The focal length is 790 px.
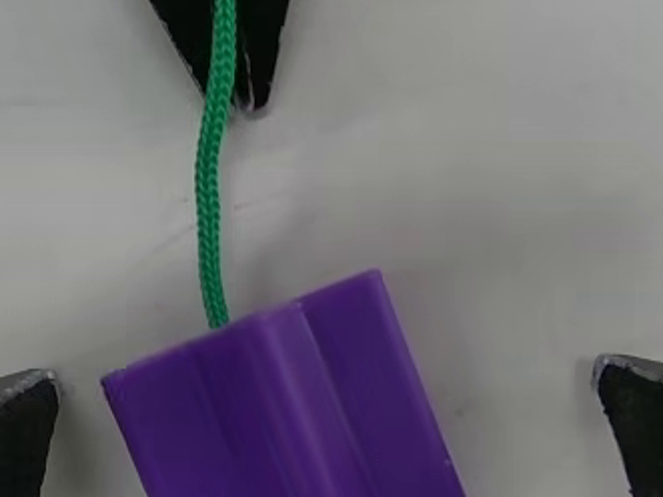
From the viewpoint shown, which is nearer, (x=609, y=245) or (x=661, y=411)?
(x=661, y=411)

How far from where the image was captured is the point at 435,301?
10.7 centimetres

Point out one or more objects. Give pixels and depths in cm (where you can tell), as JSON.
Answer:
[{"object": "green lace", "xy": [209, 197]}, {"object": "purple block", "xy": [285, 457], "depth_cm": 8.0}]

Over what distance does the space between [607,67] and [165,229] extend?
66 mm

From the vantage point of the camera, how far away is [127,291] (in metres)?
0.102

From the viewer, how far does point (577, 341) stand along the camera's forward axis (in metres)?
0.108

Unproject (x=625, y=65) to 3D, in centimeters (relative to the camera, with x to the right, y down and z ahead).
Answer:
(4.1, -2.5, 11.7)

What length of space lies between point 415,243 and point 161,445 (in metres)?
0.045

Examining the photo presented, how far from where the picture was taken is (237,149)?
0.106m

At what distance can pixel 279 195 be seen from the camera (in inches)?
4.18

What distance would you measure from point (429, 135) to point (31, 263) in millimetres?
56

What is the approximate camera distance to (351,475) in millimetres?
84

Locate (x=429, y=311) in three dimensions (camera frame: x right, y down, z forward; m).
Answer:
(0.013, 0.009, 0.106)

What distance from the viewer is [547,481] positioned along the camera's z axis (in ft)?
0.343

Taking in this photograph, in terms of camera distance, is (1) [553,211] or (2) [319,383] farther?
(1) [553,211]

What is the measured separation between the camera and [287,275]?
0.105 metres

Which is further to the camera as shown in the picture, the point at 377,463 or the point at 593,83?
the point at 593,83

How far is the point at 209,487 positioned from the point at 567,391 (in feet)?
0.169
